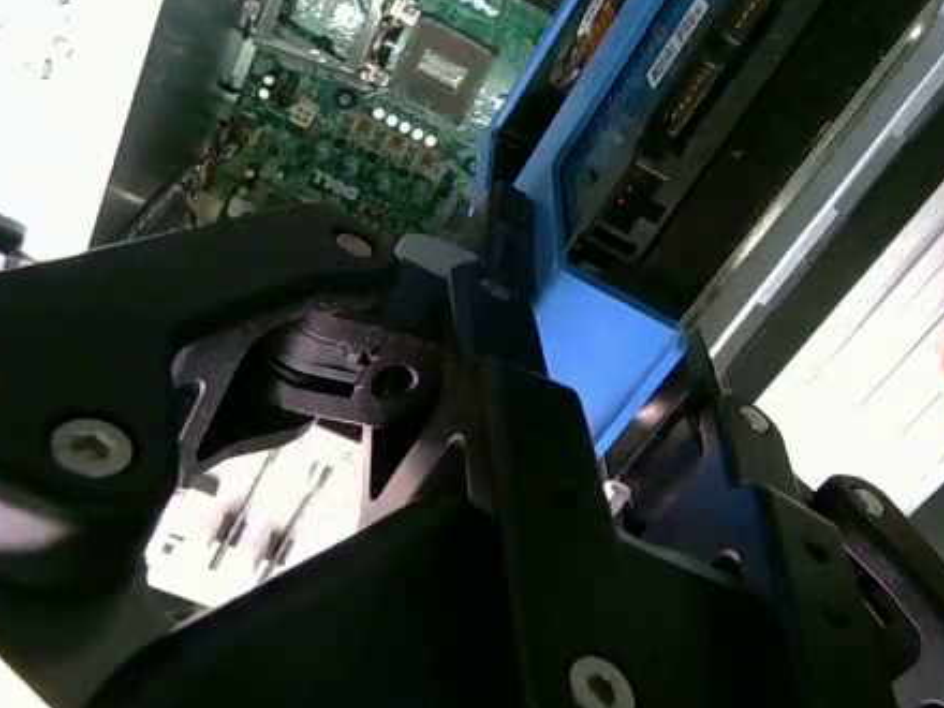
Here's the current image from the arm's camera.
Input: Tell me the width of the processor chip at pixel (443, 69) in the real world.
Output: I'd say 4.2 centimeters.
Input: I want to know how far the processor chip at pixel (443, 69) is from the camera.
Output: 42.5 centimeters from the camera.
